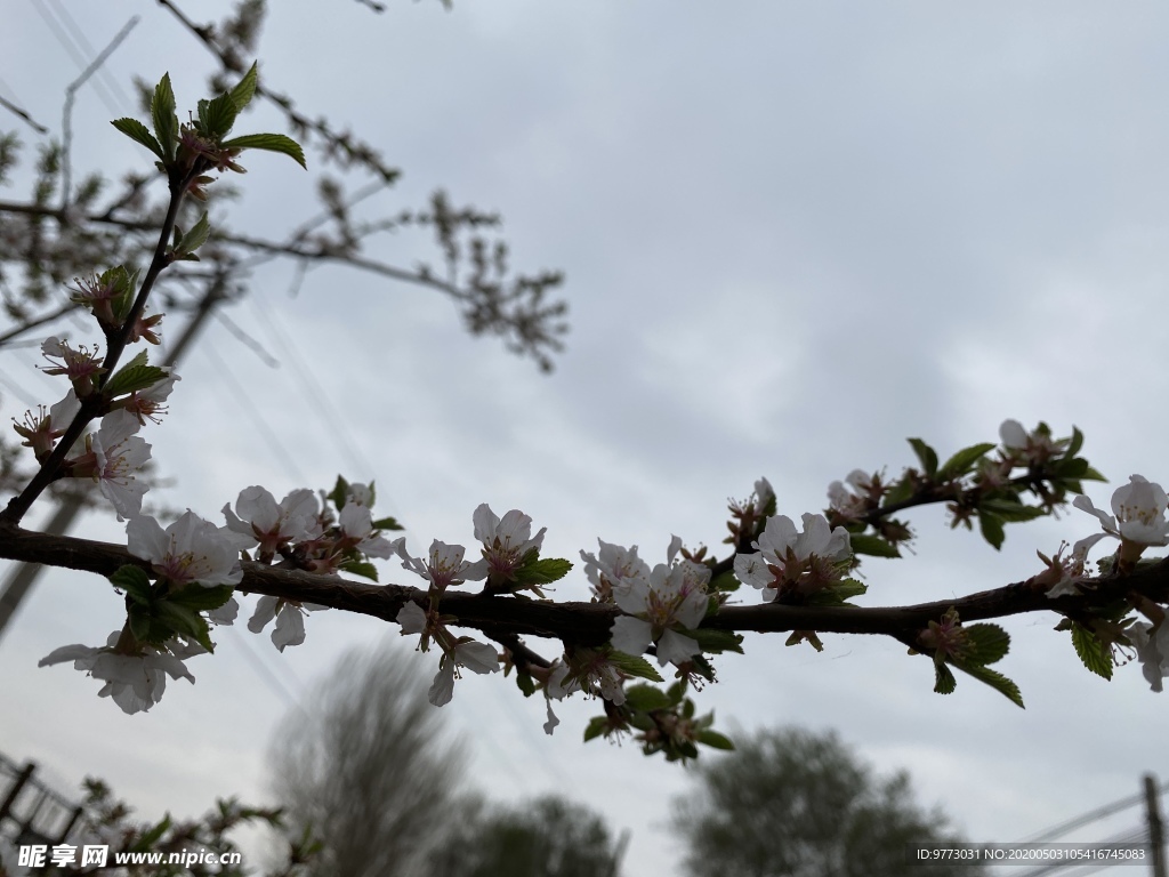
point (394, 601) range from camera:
154 millimeters
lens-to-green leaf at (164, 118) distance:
159 millimeters
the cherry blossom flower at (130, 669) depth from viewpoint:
153 millimeters
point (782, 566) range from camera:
165 millimeters
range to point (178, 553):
144 millimeters
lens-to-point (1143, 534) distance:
149 millimeters
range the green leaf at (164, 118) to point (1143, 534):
158 millimeters
